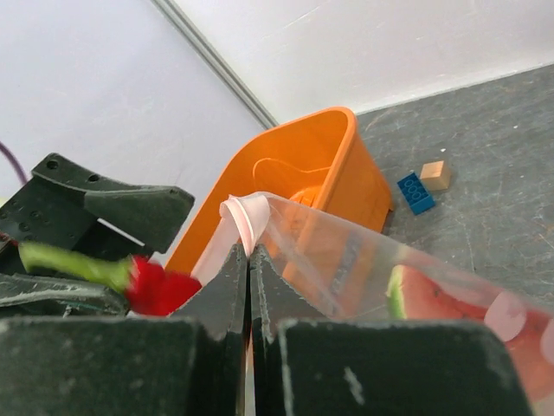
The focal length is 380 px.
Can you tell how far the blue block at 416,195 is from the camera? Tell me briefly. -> Looking through the camera, the blue block at 416,195 is about 53.3 cm away.
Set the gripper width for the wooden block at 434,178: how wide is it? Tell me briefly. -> In reality, the wooden block at 434,178 is 4.4 cm wide.
